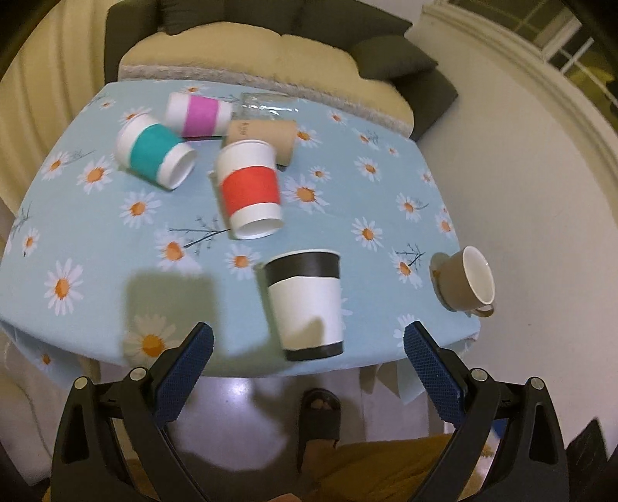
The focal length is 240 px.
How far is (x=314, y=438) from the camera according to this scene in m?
0.493

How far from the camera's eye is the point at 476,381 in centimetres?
6.0

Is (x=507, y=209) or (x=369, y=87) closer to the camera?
(x=507, y=209)

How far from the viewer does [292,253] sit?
0.643 feet

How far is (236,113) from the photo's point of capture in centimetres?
27.4

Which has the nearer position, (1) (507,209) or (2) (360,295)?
(2) (360,295)

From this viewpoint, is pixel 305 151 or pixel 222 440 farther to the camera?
pixel 222 440

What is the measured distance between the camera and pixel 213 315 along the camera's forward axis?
0.215 m

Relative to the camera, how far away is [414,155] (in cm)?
51.8

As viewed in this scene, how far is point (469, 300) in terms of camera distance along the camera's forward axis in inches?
11.61

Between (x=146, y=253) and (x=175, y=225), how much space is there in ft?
0.150

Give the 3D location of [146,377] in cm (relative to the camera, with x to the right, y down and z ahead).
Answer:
(-5.8, 4.2, 6.2)

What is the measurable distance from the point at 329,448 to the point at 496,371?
0.543 m

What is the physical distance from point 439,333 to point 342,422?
19.33 inches

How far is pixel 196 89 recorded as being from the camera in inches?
13.28

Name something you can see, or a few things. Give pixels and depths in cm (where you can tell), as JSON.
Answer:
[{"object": "daisy tablecloth", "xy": [96, 239]}, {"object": "pink-banded cup", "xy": [199, 114], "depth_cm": 24.7}, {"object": "red-banded cup", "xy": [249, 189], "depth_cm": 22.0}, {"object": "teal-banded cup", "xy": [154, 154], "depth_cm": 20.0}, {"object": "brown cup", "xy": [264, 136]}, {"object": "clear glass", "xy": [266, 104]}]

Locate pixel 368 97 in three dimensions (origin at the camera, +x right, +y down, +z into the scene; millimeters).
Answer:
(207, -576, 694)

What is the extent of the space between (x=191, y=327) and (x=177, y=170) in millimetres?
171
